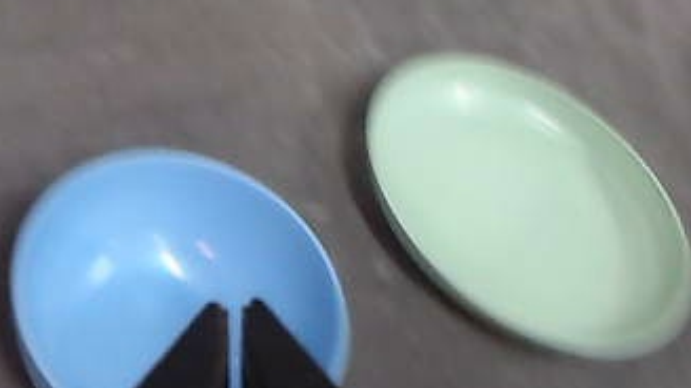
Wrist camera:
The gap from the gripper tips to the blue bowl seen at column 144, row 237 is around thirty centimetres.
